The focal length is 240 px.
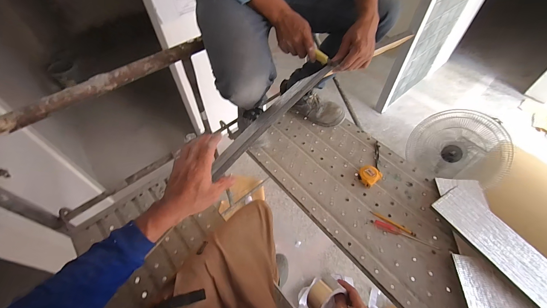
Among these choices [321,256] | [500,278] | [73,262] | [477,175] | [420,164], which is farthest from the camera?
[321,256]

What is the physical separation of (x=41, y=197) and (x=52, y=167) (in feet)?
0.554

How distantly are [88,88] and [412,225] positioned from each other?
0.995 m

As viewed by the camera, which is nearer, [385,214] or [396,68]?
[385,214]

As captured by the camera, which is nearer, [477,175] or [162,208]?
[162,208]

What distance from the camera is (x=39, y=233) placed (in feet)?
3.366

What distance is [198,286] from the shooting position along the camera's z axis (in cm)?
54.1

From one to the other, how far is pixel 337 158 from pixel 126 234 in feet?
2.397

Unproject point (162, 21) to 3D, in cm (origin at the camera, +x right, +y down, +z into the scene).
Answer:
(-72.2, -86.6, 158.1)

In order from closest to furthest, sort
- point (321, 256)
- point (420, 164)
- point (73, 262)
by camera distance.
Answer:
point (73, 262) → point (420, 164) → point (321, 256)

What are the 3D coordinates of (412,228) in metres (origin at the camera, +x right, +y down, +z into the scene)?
(0.438, 0.234, 0.765)

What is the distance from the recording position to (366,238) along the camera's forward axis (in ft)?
2.455

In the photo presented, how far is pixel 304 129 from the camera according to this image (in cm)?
102.0

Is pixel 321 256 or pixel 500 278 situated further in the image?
pixel 321 256

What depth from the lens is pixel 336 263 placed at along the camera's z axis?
191.0 cm

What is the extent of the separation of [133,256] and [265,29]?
590 millimetres

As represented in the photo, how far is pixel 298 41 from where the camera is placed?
62.3cm

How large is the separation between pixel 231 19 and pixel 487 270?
909 millimetres

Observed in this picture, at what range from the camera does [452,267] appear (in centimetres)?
66.6

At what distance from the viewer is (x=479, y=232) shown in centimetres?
67.8

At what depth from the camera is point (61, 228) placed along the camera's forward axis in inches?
31.10

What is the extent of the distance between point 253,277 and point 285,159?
18.36 inches

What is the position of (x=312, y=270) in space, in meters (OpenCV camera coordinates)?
(0.312, 0.924, 1.920)
